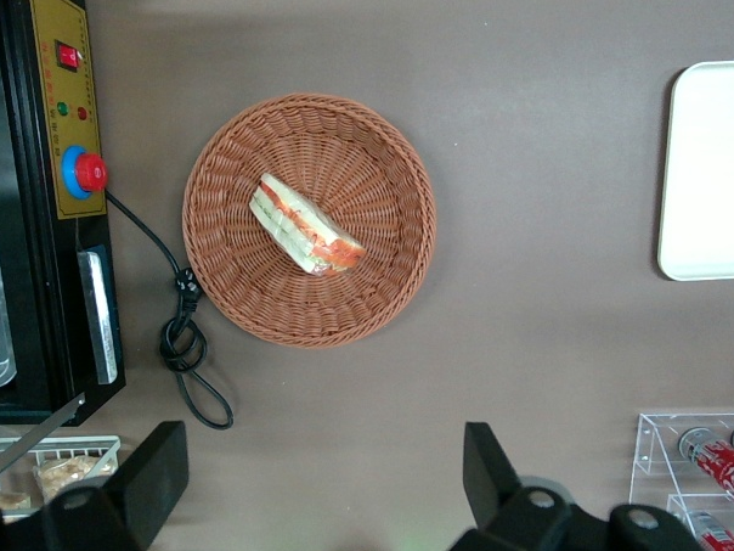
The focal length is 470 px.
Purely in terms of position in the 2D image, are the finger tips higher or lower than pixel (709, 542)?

higher

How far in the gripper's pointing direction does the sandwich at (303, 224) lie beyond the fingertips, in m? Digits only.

0.343

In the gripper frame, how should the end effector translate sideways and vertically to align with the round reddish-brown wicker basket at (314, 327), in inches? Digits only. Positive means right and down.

[-1.9, 3.1]

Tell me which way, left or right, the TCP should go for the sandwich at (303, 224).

left

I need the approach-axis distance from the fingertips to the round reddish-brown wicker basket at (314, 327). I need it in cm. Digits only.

41.8

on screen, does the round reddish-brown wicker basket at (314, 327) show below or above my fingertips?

above

